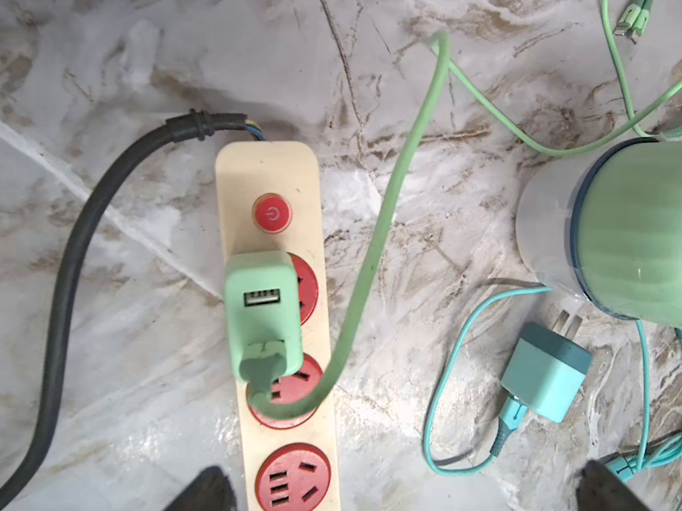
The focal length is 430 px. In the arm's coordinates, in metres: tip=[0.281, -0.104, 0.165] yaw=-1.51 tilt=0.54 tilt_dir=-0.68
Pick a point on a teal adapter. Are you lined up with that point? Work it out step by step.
Teal adapter: at (547, 373)
Going straight down, the gripper lands at: (307, 328)
Error right in the picture ≈ 0.138 m
Error up in the picture ≈ -0.036 m
Picture right, in the arm's axes = (cos(yaw), sin(yaw)) = (cos(-1.51), sin(-1.51)) = (0.061, -0.998)
Picture up, in the arm's axes = (-sin(yaw), cos(yaw)) = (0.998, 0.061)
Move = error right * picture right + error up * picture up = 0.138 * (0.061, -0.998) + (-0.036) * (0.998, 0.061) = (-0.028, -0.140) m
New position = tip + move = (0.281, -0.104) + (-0.028, -0.140) = (0.253, -0.244) m
Length of the move = sqrt((-0.028)^2 + (-0.140)^2) = 0.143 m
Lined up (within 0.02 m)? 0.143 >= 0.02, so no
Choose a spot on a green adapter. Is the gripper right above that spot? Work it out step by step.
Green adapter: at (263, 320)
Going straight down, the gripper lands at: (307, 328)
Error right in the picture ≈ -0.023 m
Error up in the picture ≈ 0.017 m
Picture right, in the arm's axes = (cos(yaw), sin(yaw)) = (cos(-1.51), sin(-1.51)) = (0.061, -0.998)
Picture up, in the arm's axes = (-sin(yaw), cos(yaw)) = (0.998, 0.061)
Move = error right * picture right + error up * picture up = -0.023 * (0.061, -0.998) + 0.017 * (0.998, 0.061) = (0.016, 0.024) m
New position = tip + move = (0.281, -0.104) + (0.016, 0.024) = (0.297, -0.080) m
Length of the move = sqrt(0.016^2 + 0.024^2) = 0.029 m
Lined up (within 0.02 m)? 0.029 >= 0.02, so no
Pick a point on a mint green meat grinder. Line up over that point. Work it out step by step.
Mint green meat grinder: at (665, 232)
Going straight down, the gripper lands at: (307, 328)
Error right in the picture ≈ 0.136 m
Error up in the picture ≈ 0.046 m
Picture right, in the arm's axes = (cos(yaw), sin(yaw)) = (cos(-1.51), sin(-1.51)) = (0.061, -0.998)
Picture up, in the arm's axes = (-sin(yaw), cos(yaw)) = (0.998, 0.061)
Move = error right * picture right + error up * picture up = 0.136 * (0.061, -0.998) + 0.046 * (0.998, 0.061) = (0.054, -0.133) m
New position = tip + move = (0.281, -0.104) + (0.054, -0.133) = (0.335, -0.237) m
Length of the move = sqrt(0.054^2 + (-0.133)^2) = 0.144 m
Already lined up (within 0.02 m)? 0.144 >= 0.02, so no
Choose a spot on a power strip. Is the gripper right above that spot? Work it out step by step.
Power strip: at (292, 508)
Going straight down, the gripper lands at: (307, 328)
Error right in the picture ≈ -0.009 m
Error up in the picture ≈ -0.085 m
Picture right, in the arm's axes = (cos(yaw), sin(yaw)) = (cos(-1.51), sin(-1.51)) = (0.061, -0.998)
Picture up, in the arm's axes = (-sin(yaw), cos(yaw)) = (0.998, 0.061)
Move = error right * picture right + error up * picture up = -0.009 * (0.061, -0.998) + (-0.085) * (0.998, 0.061) = (-0.085, 0.004) m
New position = tip + move = (0.281, -0.104) + (-0.085, 0.004) = (0.196, -0.100) m
Length of the move = sqrt((-0.085)^2 + 0.004^2) = 0.085 m
Lined up (within 0.02 m)? 0.085 >= 0.02, so no
